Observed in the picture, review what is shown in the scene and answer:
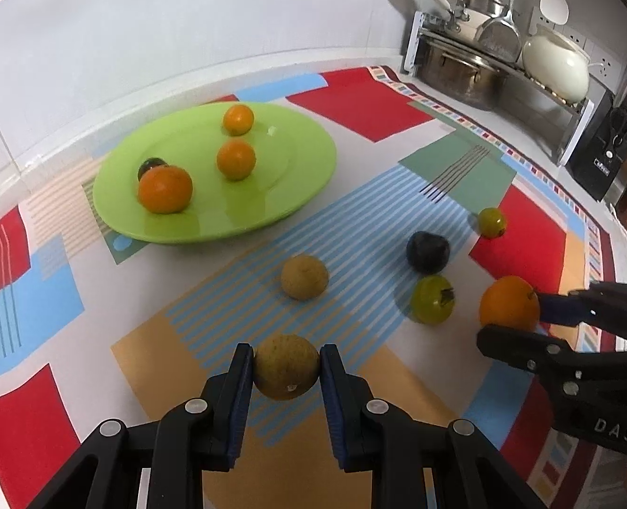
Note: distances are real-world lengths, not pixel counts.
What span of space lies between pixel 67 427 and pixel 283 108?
1.116ft

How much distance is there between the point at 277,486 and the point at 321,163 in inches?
8.90

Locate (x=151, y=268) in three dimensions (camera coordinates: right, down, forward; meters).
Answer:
(-0.108, 0.008, 0.172)

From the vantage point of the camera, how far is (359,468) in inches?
2.36

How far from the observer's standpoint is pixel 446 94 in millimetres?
495

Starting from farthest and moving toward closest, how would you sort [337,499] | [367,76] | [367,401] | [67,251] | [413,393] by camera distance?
[367,76], [67,251], [413,393], [337,499], [367,401]

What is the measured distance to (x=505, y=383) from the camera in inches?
5.74

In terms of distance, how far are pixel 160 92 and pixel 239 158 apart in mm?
173

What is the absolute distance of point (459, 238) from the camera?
0.220m

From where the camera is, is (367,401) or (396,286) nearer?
(367,401)

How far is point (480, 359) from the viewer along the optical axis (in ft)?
0.510

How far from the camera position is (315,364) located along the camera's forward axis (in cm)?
10.5

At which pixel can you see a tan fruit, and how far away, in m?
(286, 373), 0.098 m

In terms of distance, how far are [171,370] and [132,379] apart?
2.5 cm

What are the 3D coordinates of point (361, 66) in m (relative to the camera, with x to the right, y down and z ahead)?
(0.097, -0.351, 0.453)

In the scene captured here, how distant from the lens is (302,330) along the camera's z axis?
15.7cm

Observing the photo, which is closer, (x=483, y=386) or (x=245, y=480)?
(x=245, y=480)

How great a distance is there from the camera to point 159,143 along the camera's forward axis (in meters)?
0.251
